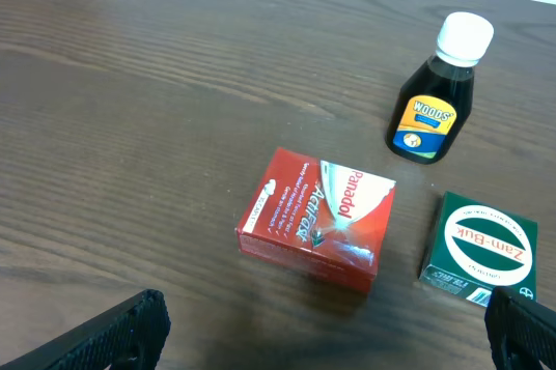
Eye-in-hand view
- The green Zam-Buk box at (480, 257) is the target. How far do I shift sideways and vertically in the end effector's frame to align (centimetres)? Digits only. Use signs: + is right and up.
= [10.1, -5.8]
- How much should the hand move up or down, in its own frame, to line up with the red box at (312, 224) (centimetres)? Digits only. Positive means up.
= -3.8
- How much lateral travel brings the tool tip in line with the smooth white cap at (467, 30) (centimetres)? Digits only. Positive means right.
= 9.0
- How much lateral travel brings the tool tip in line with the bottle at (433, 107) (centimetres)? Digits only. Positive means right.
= 8.1
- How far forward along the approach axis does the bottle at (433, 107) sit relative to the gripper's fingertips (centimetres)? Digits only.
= 16.8
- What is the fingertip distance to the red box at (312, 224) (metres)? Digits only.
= 0.110
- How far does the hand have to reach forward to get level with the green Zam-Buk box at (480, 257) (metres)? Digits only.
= 0.097
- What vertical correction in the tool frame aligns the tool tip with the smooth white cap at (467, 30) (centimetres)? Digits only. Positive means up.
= 6.8
